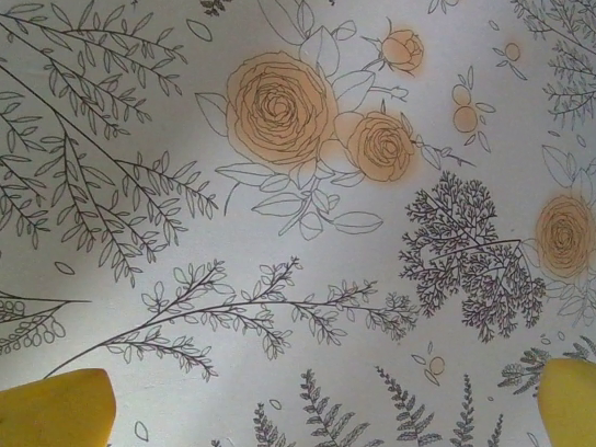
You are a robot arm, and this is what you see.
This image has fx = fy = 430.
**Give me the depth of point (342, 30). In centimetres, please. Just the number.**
15.7

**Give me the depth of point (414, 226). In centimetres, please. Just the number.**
16.7

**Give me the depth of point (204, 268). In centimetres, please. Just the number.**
13.9

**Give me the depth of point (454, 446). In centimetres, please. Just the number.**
17.2

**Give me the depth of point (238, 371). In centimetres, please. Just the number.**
14.2

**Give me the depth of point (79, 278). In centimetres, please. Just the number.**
12.7

